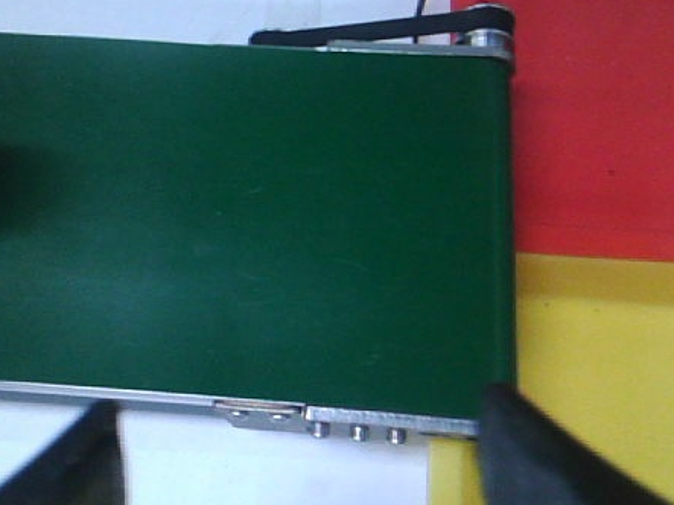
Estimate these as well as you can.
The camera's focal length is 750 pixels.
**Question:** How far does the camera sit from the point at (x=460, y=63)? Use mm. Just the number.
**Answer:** 316

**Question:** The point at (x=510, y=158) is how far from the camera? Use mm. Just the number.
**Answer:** 306

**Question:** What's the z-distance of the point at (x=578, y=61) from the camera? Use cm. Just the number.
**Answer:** 39.6

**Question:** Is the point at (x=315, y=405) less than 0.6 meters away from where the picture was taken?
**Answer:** Yes

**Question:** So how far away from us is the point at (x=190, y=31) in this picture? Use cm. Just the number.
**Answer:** 40.0

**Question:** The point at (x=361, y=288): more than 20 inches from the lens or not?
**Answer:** No

